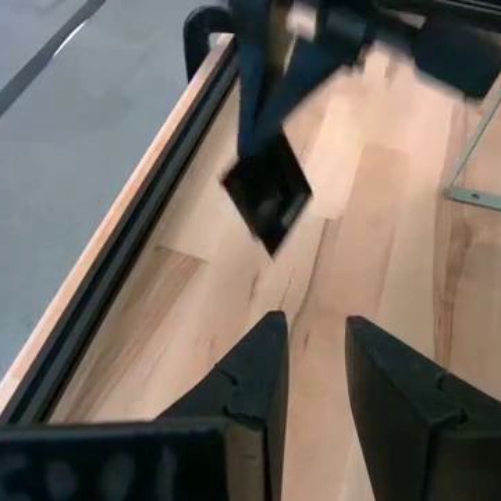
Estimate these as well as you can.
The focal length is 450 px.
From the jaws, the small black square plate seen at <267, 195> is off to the left as seen in the photo.
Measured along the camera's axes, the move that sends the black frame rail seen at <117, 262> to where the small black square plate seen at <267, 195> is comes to 0.11 meters to the right, 0.04 meters up and 0.06 meters back.
